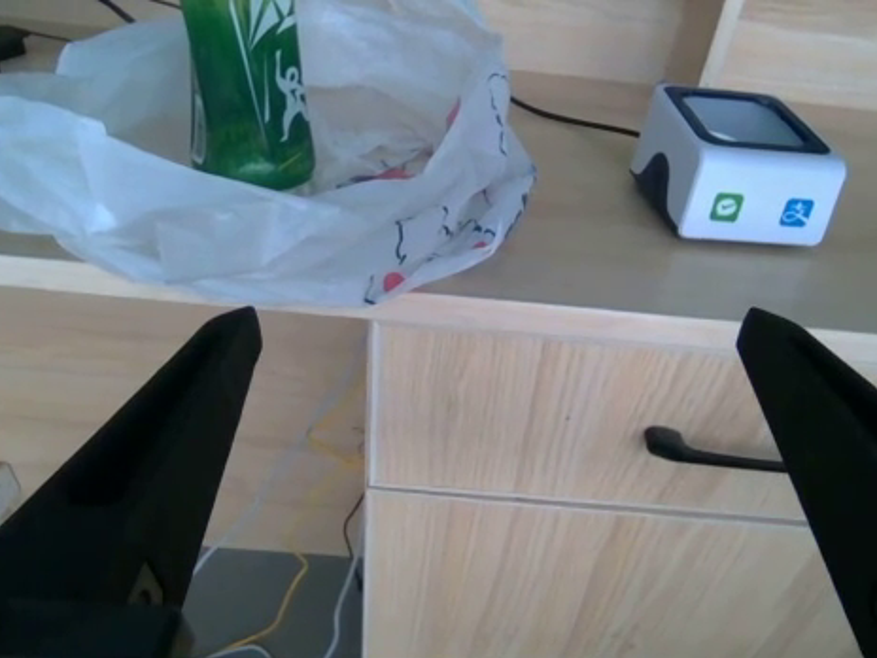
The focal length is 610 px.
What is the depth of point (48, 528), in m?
0.07
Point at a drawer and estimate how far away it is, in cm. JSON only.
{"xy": [511, 415], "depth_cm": 36.6}
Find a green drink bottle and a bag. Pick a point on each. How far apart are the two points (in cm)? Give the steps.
Green drink bottle: at (252, 133), depth: about 32.8 cm
Bag: at (57, 159), depth: about 19.2 cm
Gap across the image: about 5.9 cm
Depth gap = 32.8 - 19.2 = 13.6 cm
Total distance = sqrt(gap across the image^2 + depth gap^2) = sqrt(5.9^2 + 13.6^2) = 14.8 cm
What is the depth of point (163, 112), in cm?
31.9
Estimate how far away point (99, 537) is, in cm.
7.2
